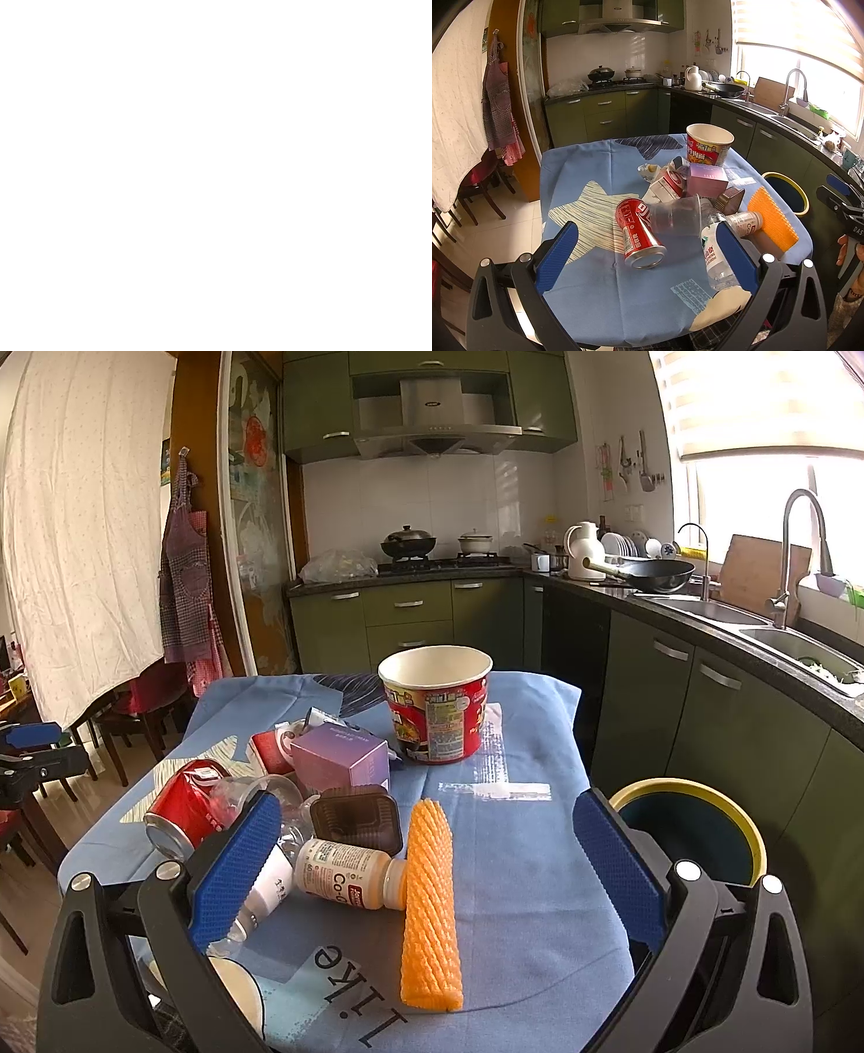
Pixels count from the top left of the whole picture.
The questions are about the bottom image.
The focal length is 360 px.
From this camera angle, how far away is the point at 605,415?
1.342 meters

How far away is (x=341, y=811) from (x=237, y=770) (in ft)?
0.775

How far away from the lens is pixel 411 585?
5.874ft

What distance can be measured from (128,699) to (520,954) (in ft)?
6.168

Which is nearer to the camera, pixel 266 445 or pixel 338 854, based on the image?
pixel 338 854

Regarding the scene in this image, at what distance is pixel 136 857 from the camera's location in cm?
25.9

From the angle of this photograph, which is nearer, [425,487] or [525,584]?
[525,584]

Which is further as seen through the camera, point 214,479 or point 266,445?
point 266,445

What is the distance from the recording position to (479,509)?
6.848 feet

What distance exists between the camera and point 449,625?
6.170 feet

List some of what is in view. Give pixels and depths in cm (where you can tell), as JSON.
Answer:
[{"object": "purple box", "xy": [341, 759], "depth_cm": 29.3}, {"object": "yellow-rimmed bin", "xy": [691, 829], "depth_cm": 37.9}, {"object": "brown tray", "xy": [359, 819], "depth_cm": 26.9}, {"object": "orange foam sleeve", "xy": [432, 906], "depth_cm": 18.2}, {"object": "small white bottle", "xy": [348, 875], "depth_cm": 22.5}, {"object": "sink", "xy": [774, 639]}]

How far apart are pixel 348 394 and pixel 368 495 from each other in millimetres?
717

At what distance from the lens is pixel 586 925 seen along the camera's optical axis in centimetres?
20.7

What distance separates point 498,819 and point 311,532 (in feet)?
7.573

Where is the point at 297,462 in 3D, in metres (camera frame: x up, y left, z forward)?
(1.525, 0.843, 1.784)

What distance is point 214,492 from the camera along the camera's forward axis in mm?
1030

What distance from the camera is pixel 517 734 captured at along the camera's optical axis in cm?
45.6

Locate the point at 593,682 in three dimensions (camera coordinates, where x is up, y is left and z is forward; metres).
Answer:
(0.072, -0.583, 1.204)
